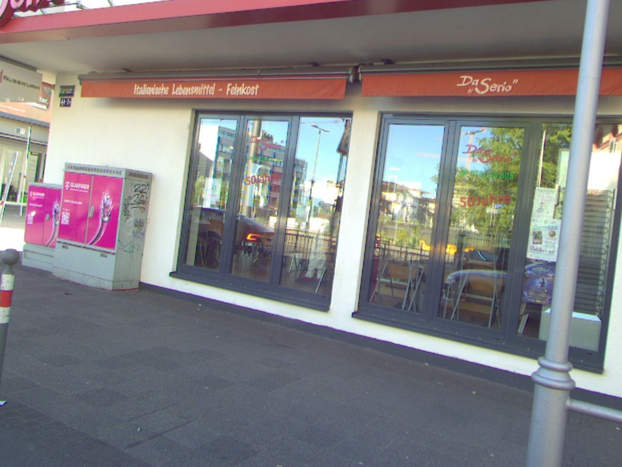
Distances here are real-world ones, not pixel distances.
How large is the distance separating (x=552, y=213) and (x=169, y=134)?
5485 millimetres

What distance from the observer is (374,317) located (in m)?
6.39

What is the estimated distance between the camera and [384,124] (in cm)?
638

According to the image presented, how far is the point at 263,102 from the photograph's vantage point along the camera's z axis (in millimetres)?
7215

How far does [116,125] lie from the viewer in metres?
8.76

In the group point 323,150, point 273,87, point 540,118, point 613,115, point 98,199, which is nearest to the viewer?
point 613,115

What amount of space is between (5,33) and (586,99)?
7.97m

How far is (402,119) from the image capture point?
6.24 metres

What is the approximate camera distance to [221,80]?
7.16 metres

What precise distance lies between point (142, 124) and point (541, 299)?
6.26m

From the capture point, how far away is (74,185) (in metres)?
8.42

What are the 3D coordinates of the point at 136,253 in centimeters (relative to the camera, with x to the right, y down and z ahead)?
(-261, 29, 818)

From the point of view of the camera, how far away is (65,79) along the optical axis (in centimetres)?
947

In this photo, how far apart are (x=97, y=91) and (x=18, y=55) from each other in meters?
1.45

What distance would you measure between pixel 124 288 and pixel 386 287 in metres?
3.90

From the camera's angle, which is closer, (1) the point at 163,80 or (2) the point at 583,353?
(2) the point at 583,353

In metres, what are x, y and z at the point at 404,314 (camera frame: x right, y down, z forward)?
(1.08, 0.89, 6.17)

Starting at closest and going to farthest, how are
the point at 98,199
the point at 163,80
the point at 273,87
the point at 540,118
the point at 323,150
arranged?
the point at 540,118, the point at 273,87, the point at 163,80, the point at 98,199, the point at 323,150

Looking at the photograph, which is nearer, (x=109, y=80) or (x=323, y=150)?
(x=109, y=80)

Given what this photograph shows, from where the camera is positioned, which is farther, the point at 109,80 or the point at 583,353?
the point at 109,80

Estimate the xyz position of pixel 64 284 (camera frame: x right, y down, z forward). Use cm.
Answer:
(-367, 73, 819)

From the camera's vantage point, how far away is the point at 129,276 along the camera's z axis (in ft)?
26.7

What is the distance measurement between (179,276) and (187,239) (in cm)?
54
